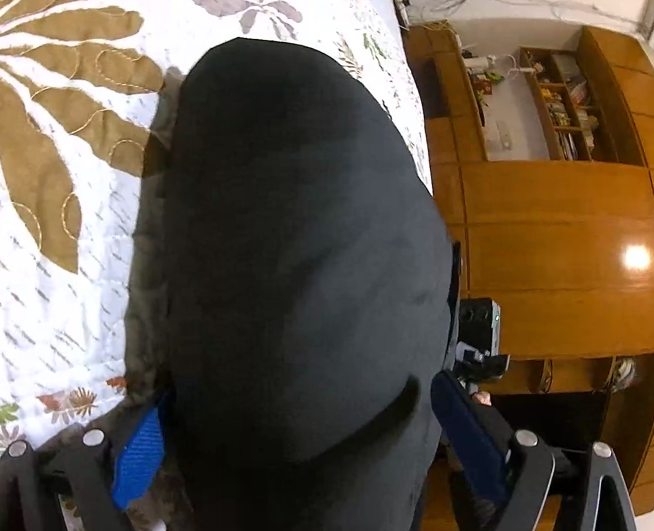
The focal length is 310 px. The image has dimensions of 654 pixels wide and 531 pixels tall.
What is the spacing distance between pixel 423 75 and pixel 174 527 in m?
2.384

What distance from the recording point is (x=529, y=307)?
1.458 metres

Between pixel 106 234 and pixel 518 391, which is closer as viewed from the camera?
pixel 106 234

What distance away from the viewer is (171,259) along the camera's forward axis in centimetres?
8.5

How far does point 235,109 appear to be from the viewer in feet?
0.273

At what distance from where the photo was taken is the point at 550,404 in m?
1.552

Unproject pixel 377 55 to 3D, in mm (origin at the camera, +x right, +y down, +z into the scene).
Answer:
(86, -342, 416)

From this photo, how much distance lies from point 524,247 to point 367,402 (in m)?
1.796

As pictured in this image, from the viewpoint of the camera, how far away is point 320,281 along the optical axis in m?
0.080

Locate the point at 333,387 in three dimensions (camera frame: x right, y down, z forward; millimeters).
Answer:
(2, 33, 81)

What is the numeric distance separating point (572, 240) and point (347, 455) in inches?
75.29

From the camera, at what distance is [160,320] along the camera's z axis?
0.298 ft

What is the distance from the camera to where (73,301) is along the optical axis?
0.060 m

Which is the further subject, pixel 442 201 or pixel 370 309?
pixel 442 201

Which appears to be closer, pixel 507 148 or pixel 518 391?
pixel 518 391

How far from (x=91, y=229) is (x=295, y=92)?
0.071 m

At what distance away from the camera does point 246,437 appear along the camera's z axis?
0.238ft

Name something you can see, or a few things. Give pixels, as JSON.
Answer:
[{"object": "quilted bed", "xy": [30, 262]}]
